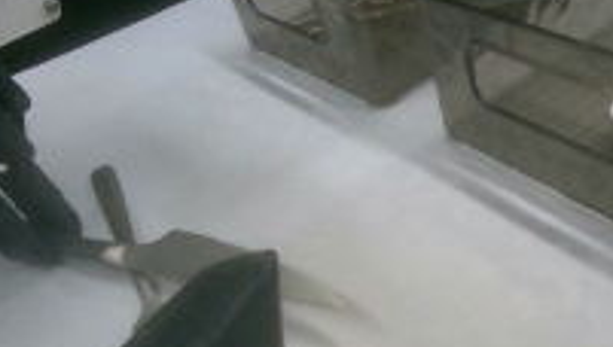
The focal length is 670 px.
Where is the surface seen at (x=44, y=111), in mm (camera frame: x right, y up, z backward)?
(-166, 38, -479)

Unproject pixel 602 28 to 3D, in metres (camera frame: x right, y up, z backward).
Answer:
(0.168, 0.084, -0.364)

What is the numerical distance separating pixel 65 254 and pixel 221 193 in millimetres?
77

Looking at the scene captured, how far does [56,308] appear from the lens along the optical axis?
0.312 metres

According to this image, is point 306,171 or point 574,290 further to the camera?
point 306,171

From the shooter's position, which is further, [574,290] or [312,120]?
[312,120]

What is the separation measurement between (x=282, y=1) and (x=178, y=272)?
6.74 inches

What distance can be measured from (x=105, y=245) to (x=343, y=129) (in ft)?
0.427

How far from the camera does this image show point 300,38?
0.394m

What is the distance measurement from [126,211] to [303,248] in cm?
10.9

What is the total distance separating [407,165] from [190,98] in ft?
0.562

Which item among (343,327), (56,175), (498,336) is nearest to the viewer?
(498,336)

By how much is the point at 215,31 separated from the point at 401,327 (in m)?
0.325

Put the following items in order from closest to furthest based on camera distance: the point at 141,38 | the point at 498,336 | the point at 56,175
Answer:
1. the point at 498,336
2. the point at 56,175
3. the point at 141,38

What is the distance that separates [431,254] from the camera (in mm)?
267

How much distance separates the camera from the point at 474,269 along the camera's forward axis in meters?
0.253

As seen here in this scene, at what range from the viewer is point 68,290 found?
32.0 cm

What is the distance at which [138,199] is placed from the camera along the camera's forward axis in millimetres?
365

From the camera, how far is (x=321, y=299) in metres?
0.267

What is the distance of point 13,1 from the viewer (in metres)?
0.275

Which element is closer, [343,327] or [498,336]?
[498,336]

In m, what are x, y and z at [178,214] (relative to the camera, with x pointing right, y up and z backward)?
(-0.060, -0.021, -0.343)

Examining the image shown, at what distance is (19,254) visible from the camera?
0.338 m
